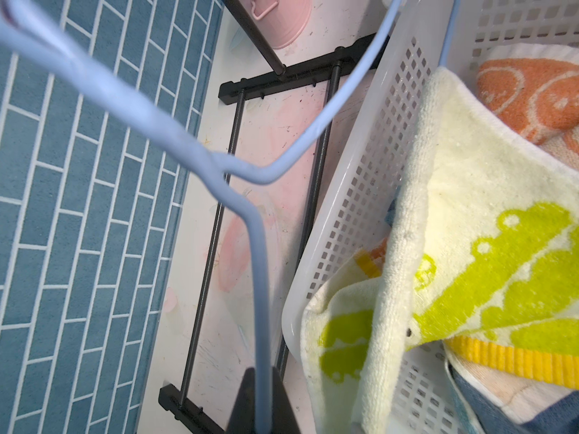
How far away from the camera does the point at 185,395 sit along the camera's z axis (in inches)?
16.39

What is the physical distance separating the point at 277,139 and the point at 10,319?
1.586ft

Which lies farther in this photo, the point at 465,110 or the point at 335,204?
the point at 335,204

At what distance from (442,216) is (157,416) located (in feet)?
1.980

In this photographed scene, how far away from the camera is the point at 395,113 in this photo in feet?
0.806

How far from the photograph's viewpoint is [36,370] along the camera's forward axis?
33.2cm

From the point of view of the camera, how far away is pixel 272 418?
64mm

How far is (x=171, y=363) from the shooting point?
1.504 ft

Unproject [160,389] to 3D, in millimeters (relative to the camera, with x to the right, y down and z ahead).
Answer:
(-261, 327, 447)

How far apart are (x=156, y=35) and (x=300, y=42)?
28.9 cm

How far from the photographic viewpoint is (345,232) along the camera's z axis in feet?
0.826

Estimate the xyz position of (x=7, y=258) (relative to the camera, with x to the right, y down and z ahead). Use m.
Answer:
(-0.410, 0.055, 0.304)

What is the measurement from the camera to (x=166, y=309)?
0.496 meters

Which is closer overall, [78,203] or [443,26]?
[443,26]

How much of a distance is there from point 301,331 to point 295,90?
0.346 metres

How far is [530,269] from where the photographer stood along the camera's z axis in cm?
17.8

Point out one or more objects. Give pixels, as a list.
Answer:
- pale blue wire hanger (256, 263)

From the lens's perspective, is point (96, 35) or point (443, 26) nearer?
point (443, 26)
